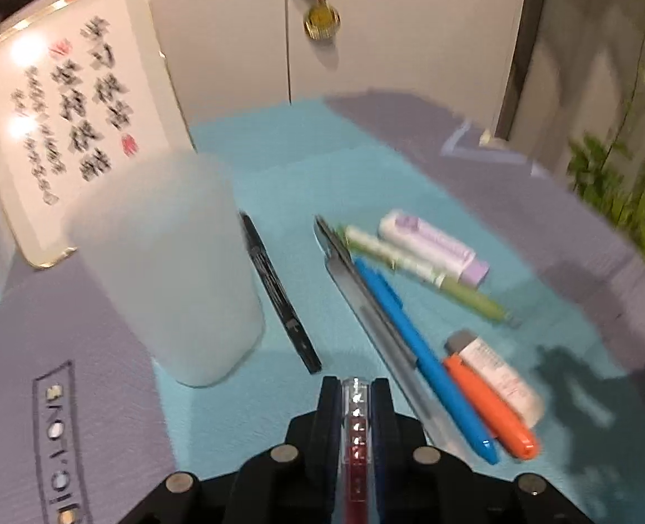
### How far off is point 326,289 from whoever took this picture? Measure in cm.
about 20.6 cm

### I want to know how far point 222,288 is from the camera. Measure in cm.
about 13.9 cm

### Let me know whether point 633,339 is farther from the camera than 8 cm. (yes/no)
yes

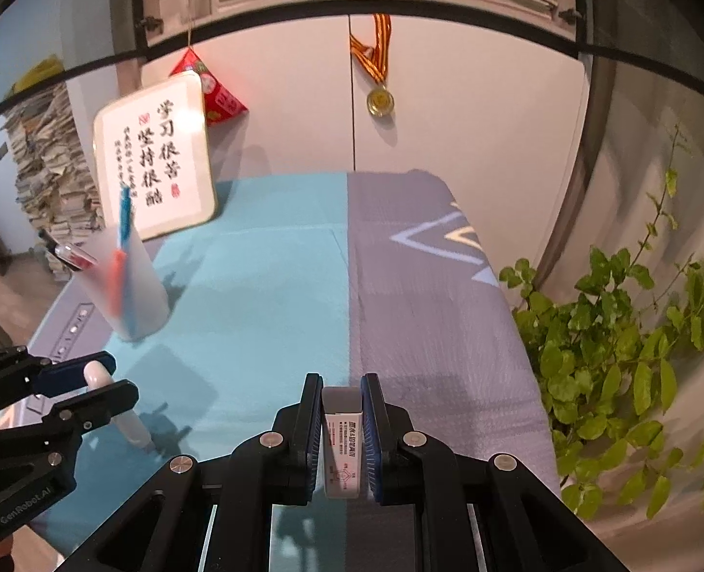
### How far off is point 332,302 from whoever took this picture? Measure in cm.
about 26.8 cm

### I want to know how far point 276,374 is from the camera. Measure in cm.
about 21.4 cm

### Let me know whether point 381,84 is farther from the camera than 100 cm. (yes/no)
no

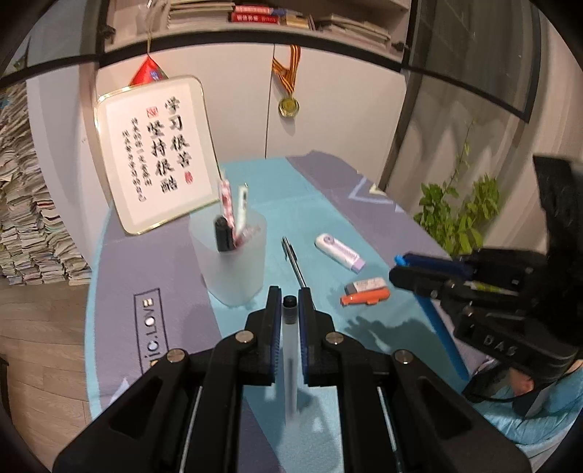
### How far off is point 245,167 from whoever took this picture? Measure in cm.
about 49.2 cm

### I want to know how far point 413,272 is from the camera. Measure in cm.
about 13.6 cm

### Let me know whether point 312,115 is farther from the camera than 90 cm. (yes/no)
no

